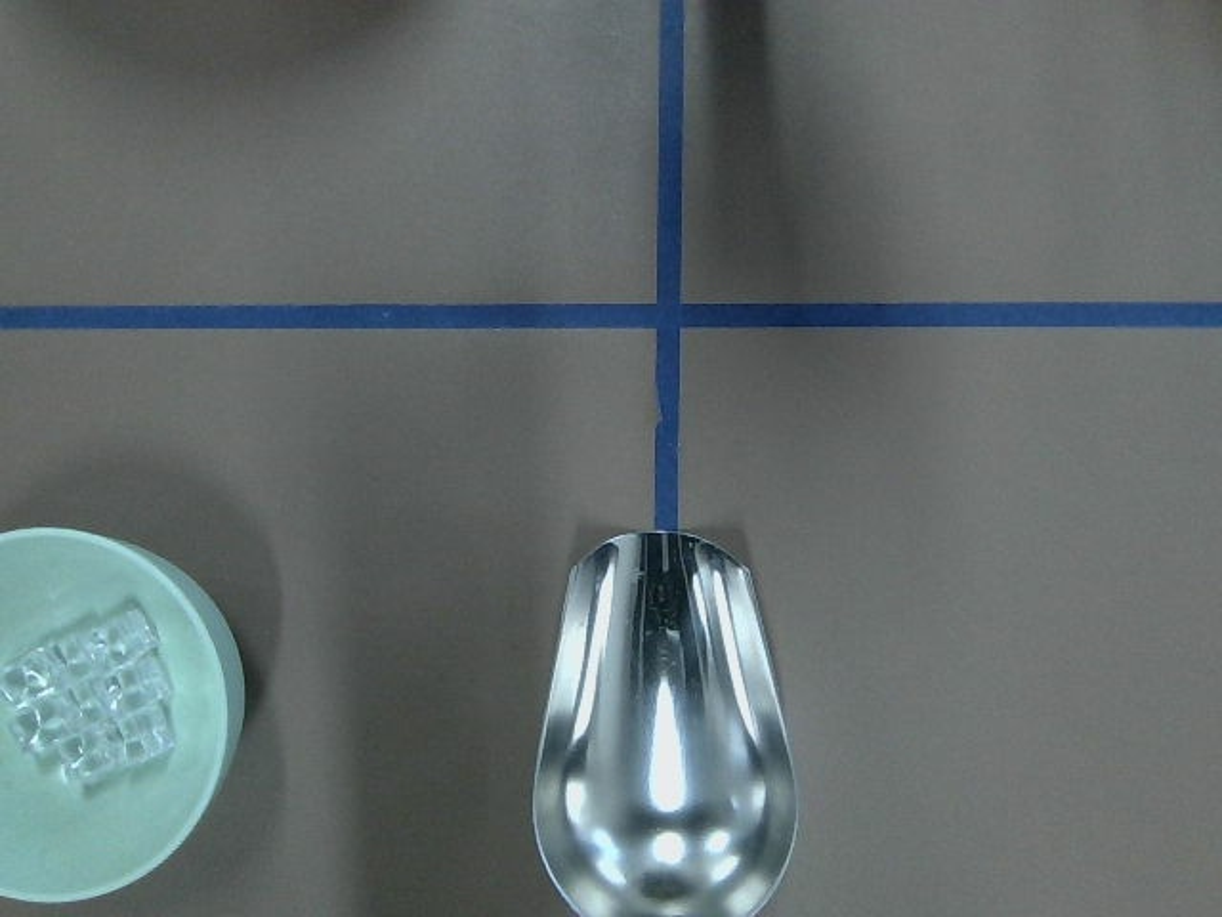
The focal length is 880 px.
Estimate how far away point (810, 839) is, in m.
0.36
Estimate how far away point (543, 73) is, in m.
0.37
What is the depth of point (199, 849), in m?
0.37
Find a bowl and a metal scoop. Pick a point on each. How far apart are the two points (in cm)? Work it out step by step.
Bowl: pixel (73, 845), depth ≈ 34.9 cm
Metal scoop: pixel (663, 774), depth ≈ 33.9 cm
Offset across the image ≈ 23.6 cm
Depth offset = 34.9 - 33.9 = 1.0 cm
Distance = √(offset across the image² + depth offset²) = √(23.6² + 1.0²) = 23.6 cm
